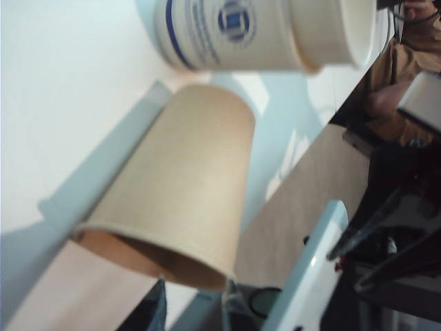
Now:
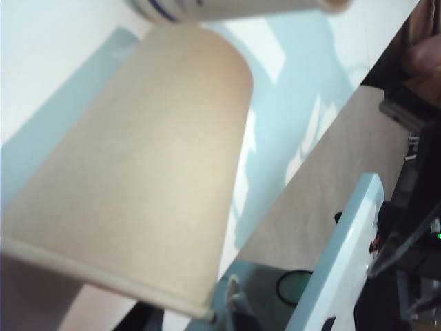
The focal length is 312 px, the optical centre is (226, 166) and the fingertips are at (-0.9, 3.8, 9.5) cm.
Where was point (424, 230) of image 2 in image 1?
[371, 229]
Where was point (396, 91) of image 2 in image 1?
[356, 124]
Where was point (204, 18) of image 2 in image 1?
[217, 70]
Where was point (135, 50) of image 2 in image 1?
[171, 103]
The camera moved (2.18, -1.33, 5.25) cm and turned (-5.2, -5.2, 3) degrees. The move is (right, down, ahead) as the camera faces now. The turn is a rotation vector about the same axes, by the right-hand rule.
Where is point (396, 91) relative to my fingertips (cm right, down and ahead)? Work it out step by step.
Same point in image 1: (356, 124)
Lens distortion: small
Corrected for the turn = (356, 124) rotated by (5.2, 5.2, -3) degrees = (390, 84)
Disparity in y = 84 − 91 = -7 px, too small to triangulate
Depth ≈ 20.6 cm
Right of the camera = (x − centre x) × depth ÷ focal length = (396 − 226) × 20.6 ÷ 312 = 11.2 cm
Down from the camera = (y − centre y) × depth ÷ focal length = (91 − 166) × 20.6 ÷ 312 = -5.0 cm
Offset = (right, down, depth) − fingertips = (11.2, -5.0, 20.6) − (-0.9, 3.8, 9.5) = (12.1, -8.8, 11.1) cm
Would closing now pinch that exact spot? no
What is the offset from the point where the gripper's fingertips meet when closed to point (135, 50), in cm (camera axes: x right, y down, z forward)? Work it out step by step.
Same point in image 1: (171, 103)
Lens distortion: small
Corrected for the turn = (171, 103) rotated by (5.2, 5.2, -3) degrees = (195, 76)
Disparity in x = 195 − 135 = 60 px
Pixels from centre = 195 − 226 = -31 px
Depth = (focal length × move right − pixels from centre × move ahead) ÷ disparity = (312 × 2.18 − (-31) × 5.25) ÷ 60 = (680.16 − (-162.75)) ÷ 60 = 842.91 ÷ 60 = 14.0 cm
Right of the camera = (x − centre x) × depth ÷ focal length = (135 − 226) × 14.0 ÷ 312 = -4.1 cm
Down from the camera = (y − centre y) × depth ÷ focal length = (50 − 166) × 14.0 ÷ 312 = -5.2 cm
Offset = (right, down, depth) − fingertips = (-4.1, -5.2, 14.0) − (-0.9, 3.8, 9.5) = (-3.2, -9.0, 4.5) cm
Would closing now pinch that exact spot? no
